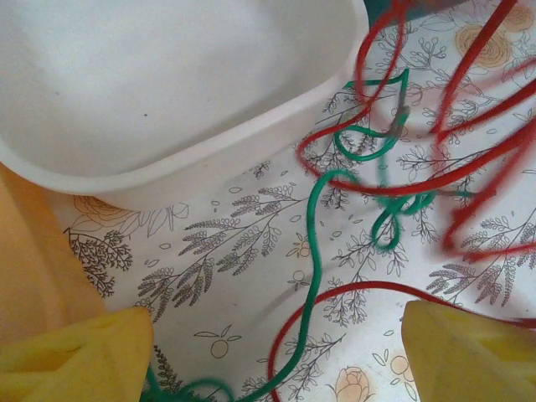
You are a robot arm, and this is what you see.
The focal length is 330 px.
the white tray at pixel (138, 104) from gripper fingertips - 15.8 centimetres.
